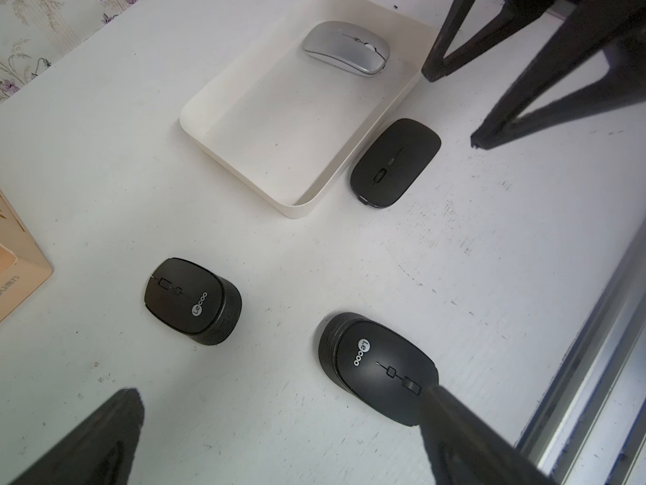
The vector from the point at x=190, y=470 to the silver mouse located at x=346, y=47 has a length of 455 millimetres.
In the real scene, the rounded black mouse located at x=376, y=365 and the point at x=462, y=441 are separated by 169 millimetres, point to point.
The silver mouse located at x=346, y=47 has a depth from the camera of 375 millimetres.
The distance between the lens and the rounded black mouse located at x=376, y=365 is 242 millimetres.
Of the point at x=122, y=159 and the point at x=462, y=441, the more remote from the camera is the point at x=122, y=159.
